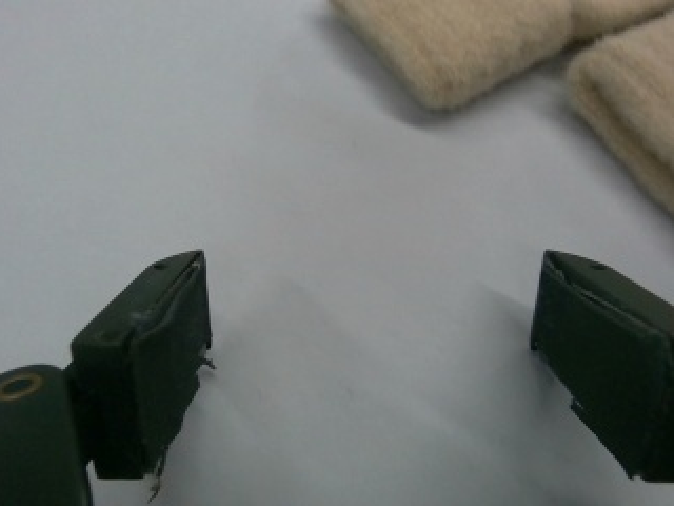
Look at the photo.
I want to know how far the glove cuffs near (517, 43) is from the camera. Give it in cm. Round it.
I'd estimate 13 cm.

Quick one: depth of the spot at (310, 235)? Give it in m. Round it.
Maybe 0.12 m.

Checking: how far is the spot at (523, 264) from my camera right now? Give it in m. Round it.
Close to 0.12 m.

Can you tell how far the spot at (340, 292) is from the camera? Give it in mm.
Close to 115 mm.

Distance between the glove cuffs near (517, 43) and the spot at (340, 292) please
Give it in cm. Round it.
I'd say 9 cm.

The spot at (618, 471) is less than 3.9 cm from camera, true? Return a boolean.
False

